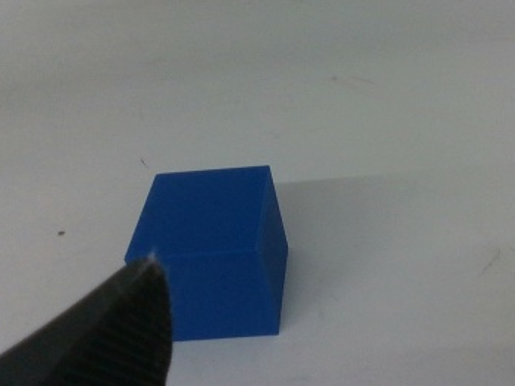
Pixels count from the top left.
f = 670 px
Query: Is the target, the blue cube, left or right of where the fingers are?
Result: Pretty sure it's left.
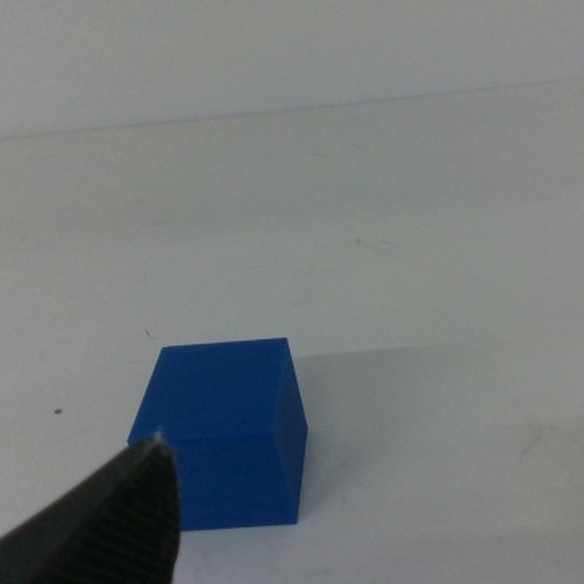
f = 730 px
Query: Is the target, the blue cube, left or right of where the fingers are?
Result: Pretty sure it's left.
